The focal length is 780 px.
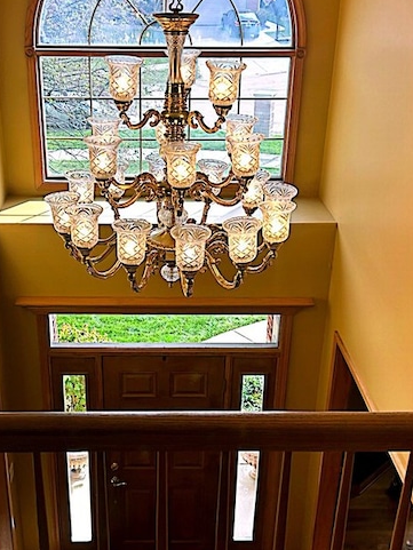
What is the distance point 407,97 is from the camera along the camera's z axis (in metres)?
3.72

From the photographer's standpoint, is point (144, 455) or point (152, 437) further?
point (144, 455)

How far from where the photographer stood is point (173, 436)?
132 cm

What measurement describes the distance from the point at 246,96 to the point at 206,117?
0.98 ft

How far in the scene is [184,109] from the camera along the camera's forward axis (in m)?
3.00

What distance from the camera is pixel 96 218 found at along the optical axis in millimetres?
2878

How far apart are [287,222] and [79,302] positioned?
2471mm

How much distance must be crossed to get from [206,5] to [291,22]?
55cm

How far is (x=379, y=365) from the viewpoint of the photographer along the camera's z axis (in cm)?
411

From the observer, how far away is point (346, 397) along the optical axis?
518 centimetres

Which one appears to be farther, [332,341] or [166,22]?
[332,341]

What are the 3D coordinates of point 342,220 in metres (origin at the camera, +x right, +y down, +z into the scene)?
(0.84, -0.34, 4.92)

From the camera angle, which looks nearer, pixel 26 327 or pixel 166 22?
pixel 166 22

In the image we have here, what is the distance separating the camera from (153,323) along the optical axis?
5.50 m

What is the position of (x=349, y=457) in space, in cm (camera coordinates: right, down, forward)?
(26, 33, 140)

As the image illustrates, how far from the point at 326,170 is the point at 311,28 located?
919 millimetres

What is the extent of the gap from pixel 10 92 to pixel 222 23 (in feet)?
4.74

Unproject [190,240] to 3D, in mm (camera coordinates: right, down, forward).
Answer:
(-59, -123, 2834)

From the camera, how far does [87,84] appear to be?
516 centimetres

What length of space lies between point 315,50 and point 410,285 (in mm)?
2148

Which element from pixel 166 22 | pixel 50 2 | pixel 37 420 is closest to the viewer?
pixel 37 420

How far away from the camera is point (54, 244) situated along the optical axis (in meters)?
5.01

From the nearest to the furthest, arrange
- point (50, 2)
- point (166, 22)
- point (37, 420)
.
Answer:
point (37, 420) < point (166, 22) < point (50, 2)
